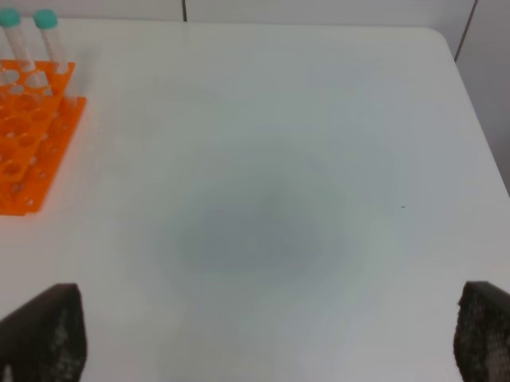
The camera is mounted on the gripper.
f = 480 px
Is the gripper going to be short of the rack located at (32, 135) even after moving 0.6 meters in the direction it points? Answer: No.
The rack located at (32, 135), left or right of the fingertips, and how much? Round it. Tell me briefly. Answer: From here, 0.20 meters to the left.
